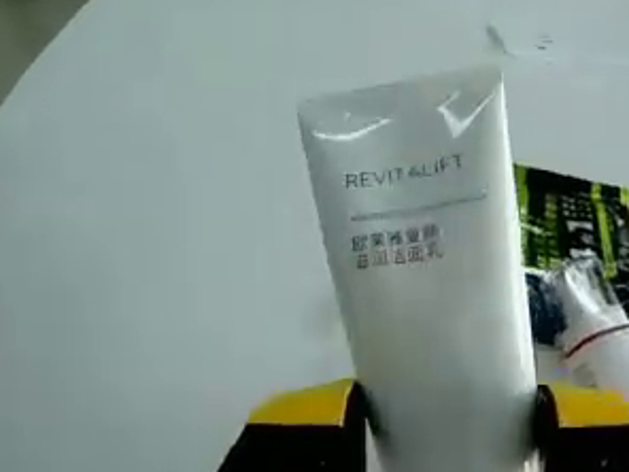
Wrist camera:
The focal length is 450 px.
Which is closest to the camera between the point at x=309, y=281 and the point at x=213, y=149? point at x=309, y=281
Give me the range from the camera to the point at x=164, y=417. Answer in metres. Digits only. 0.186
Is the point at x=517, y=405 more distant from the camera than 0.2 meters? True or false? False
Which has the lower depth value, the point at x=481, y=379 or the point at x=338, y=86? point at x=481, y=379
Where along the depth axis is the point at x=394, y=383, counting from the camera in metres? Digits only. 0.095
